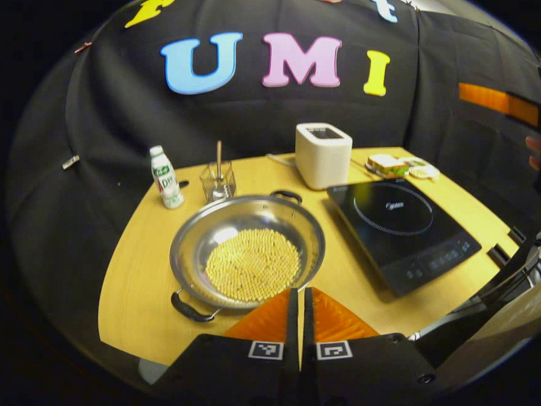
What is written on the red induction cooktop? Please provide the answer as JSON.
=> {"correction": "The induction cooktop is black, not red.", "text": "Midea"}
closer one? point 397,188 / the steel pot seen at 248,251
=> The steel pot seen at 248,251.
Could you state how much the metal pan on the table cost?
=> The price of the metal pan cannot be determined from the photo.
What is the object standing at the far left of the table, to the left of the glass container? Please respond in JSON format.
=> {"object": "white bottle with a green cap"}
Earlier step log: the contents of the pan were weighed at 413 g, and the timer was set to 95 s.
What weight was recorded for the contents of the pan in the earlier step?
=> 413 g
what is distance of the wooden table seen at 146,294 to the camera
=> 30.0 centimeters.
